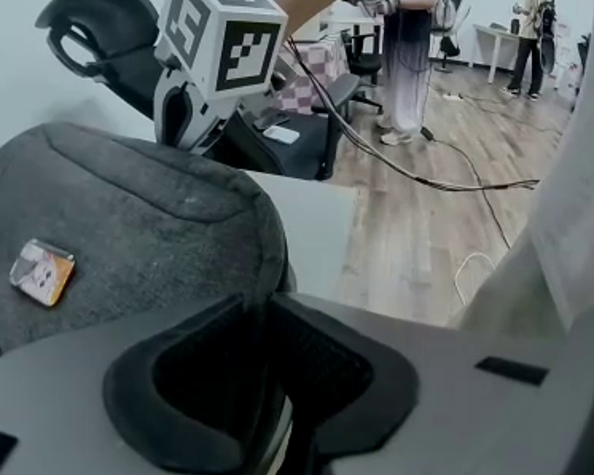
**How far into the scene is the surface at (x=433, y=168), counting from the camera, in cm? Answer in a sentence.**
The photo places the surface at (x=433, y=168) at a depth of 141.3 cm.

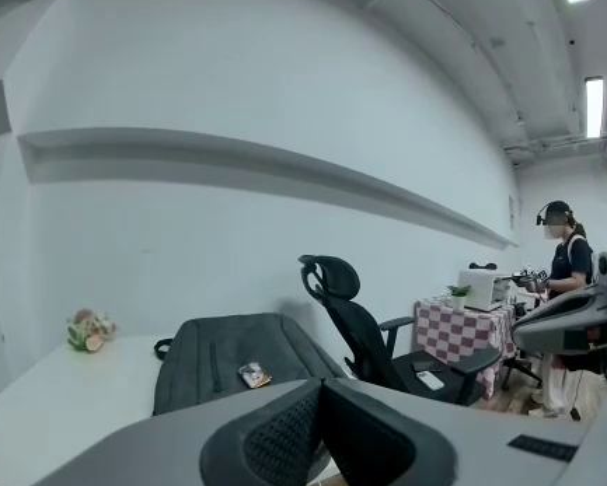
**How far into the scene is the surface at (x=449, y=244), counting from the camera, in cm? Answer in a sentence.**
The photo places the surface at (x=449, y=244) at a depth of 175.8 cm.

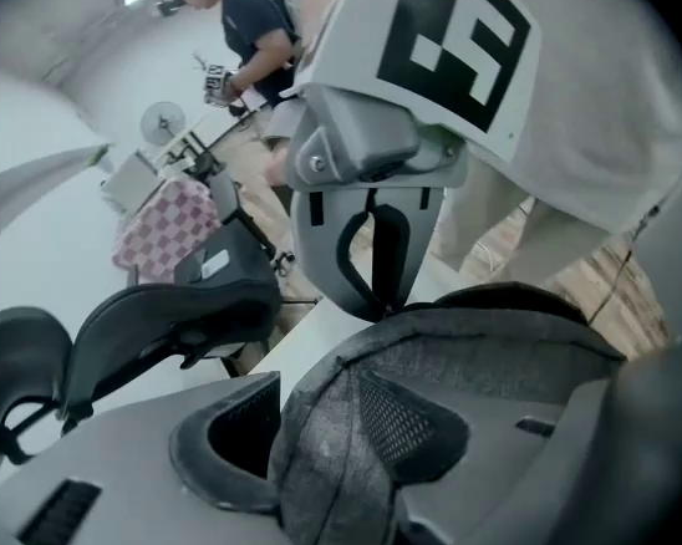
**How far into the scene is the surface at (x=395, y=273), counting from the camera, in cm? Answer in a sentence.**
The photo places the surface at (x=395, y=273) at a depth of 13.4 cm.

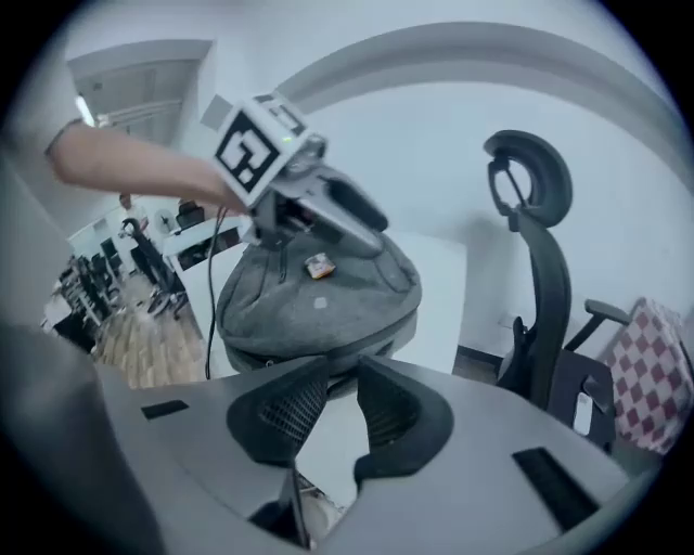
**How far into the scene is the surface at (x=473, y=359), counting from the camera, in cm? Answer in a sentence.**
The photo places the surface at (x=473, y=359) at a depth of 79.0 cm.

